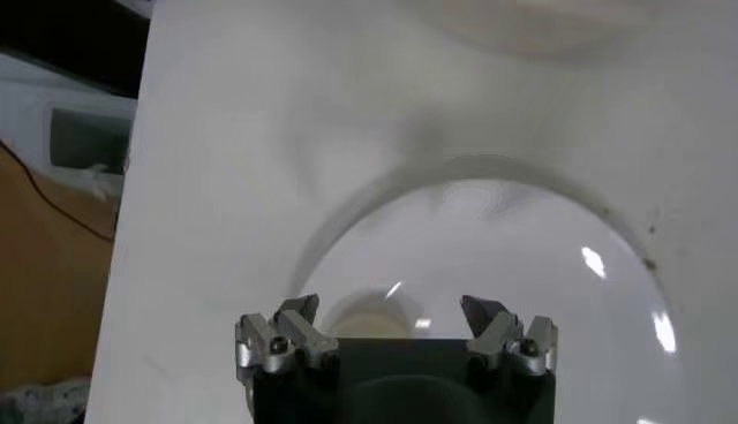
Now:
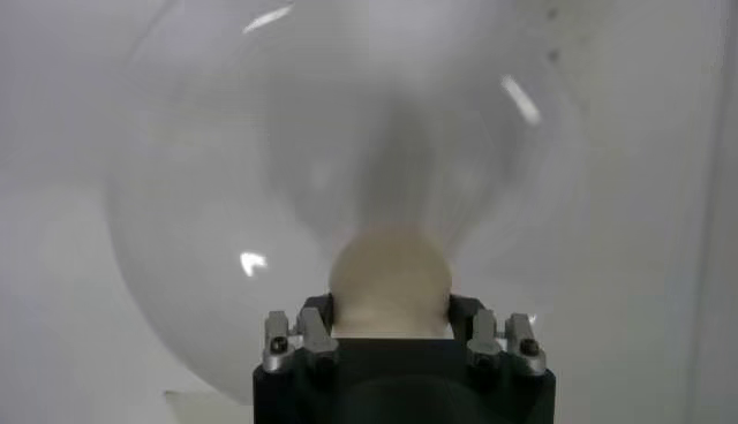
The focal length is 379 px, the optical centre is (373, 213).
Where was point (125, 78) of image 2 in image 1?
[297, 268]
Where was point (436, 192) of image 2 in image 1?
hidden
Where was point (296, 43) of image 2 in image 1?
[439, 253]
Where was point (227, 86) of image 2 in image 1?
[380, 285]
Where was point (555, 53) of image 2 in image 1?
[655, 265]
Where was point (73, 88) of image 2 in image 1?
[258, 273]
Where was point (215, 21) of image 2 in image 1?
[379, 238]
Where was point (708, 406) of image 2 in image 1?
out of view
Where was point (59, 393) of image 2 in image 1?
out of view
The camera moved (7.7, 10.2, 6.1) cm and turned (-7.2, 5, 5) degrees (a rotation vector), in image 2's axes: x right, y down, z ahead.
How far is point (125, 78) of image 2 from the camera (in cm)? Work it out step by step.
Match in image 1: (297, 268)
Lens distortion: small
With the camera's turn undone = (297, 268) rotated by (7.2, -5, -5) degrees = (266, 229)
Parallax in y = 229 - 78 = 151 px
Pixels from centre = 229 - 213 = 16 px
Depth = (focal length * move down - pixels from centre * move ahead) / parallax = (379 * 10.2 - 16 * 6.1) / 151 = (3865.8 - 97.6) / 151 = 3768.2 / 151 = 25.0 cm
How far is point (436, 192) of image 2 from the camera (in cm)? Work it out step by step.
Match in image 1: hidden, so can't triangulate
Estimated depth ≈ 27.2 cm
